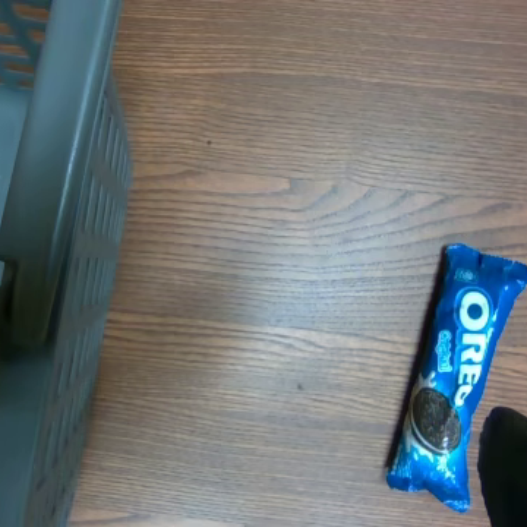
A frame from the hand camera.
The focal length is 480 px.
- How far do the arm's fingertips sit from the Oreo pack near x=486, y=278? Round it. Say it as you would aloud.
- thirty-four centimetres
